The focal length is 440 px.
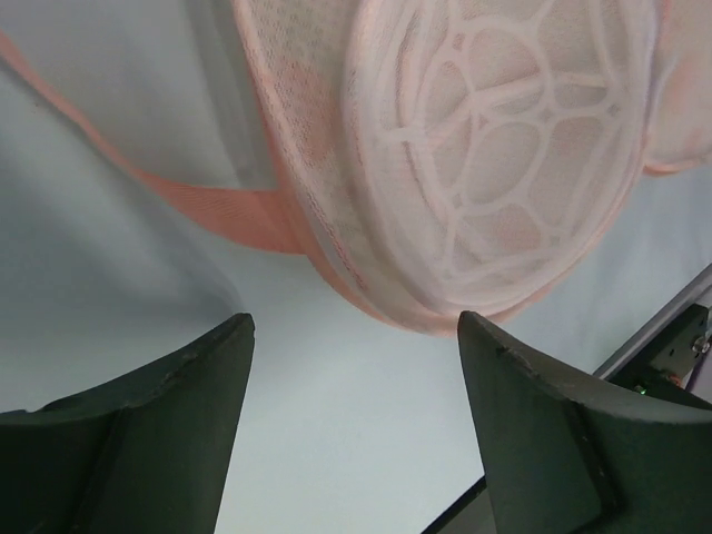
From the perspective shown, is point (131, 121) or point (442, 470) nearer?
point (131, 121)

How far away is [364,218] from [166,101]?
6.7cm

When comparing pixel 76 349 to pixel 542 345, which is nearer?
pixel 76 349

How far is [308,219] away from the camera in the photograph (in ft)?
0.46

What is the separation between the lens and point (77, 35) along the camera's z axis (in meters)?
0.10

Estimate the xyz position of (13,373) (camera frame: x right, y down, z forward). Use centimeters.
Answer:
(-8.9, 2.7, 11.0)

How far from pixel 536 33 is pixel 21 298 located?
193mm

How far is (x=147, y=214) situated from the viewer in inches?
4.61

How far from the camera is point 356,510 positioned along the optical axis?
22.7 cm

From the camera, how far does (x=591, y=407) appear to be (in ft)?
0.22

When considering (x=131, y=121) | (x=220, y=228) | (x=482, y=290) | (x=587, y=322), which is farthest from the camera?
(x=587, y=322)

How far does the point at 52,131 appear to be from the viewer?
0.331ft

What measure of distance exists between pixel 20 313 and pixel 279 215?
73 mm

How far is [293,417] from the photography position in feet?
0.59

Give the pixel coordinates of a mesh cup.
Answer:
(501,146)

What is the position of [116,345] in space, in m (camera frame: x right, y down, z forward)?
(-0.069, 0.022, 0.121)

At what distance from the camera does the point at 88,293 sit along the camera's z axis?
0.11 metres

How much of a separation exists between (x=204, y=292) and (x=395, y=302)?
0.07 metres
